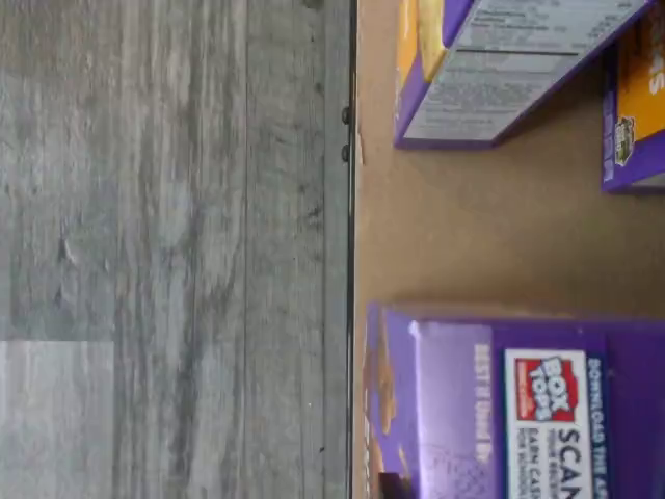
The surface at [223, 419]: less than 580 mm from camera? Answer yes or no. Yes.
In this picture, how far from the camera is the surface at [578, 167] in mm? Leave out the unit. 312
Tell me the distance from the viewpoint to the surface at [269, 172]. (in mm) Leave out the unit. 379
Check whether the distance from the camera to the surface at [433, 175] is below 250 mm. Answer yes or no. No.
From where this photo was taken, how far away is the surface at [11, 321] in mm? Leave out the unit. 369
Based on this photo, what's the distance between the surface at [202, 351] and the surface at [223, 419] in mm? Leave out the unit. 42
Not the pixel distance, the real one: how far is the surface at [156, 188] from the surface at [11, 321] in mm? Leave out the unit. 114
